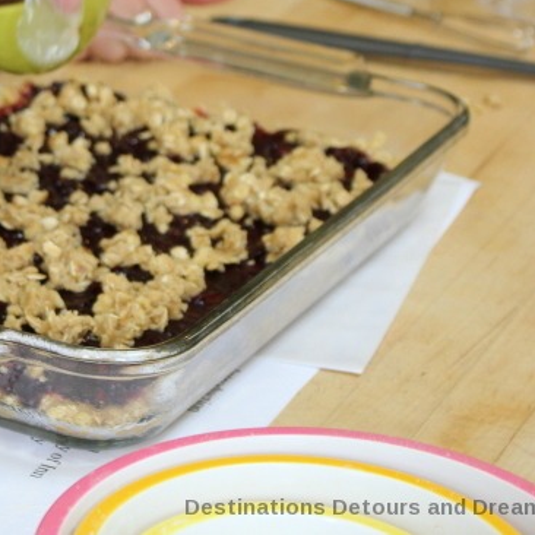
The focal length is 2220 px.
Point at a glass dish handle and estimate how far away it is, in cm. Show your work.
Pixel: (250, 54)
Endpoints: (110, 19), (370, 78)
Span in pixels = sqrt((370 - 110)^2 + (78 - 19)^2) = 267 px
Actual span ≈ 14.9 cm
Distance from the camera = focal length * actual span / span in pixels = 2220 * 14.9 / 267 = 123.9 cm
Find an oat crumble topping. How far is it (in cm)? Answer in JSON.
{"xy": [78, 212], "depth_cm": 107.1}
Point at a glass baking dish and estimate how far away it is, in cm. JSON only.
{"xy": [2, 351], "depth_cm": 91.2}
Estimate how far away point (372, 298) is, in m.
1.05
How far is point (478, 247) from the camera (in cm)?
109.5
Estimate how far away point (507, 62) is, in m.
1.28
